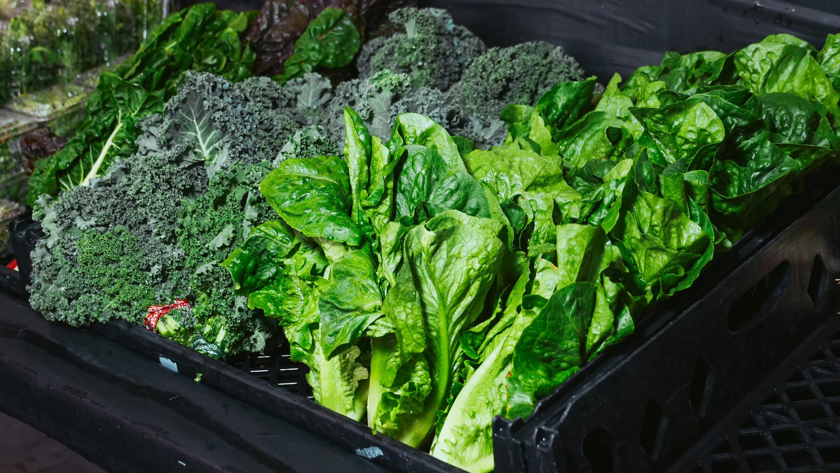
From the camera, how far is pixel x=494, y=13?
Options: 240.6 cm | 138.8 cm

138.8 cm

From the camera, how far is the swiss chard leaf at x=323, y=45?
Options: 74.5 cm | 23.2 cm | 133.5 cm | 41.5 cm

133.5 cm

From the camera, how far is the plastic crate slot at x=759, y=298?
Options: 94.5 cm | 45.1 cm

94.5 cm

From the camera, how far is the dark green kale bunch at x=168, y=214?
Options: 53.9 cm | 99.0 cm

99.0 cm

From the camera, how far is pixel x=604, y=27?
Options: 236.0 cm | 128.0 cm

128.0 cm

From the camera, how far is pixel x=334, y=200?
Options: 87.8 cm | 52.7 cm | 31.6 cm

87.8 cm

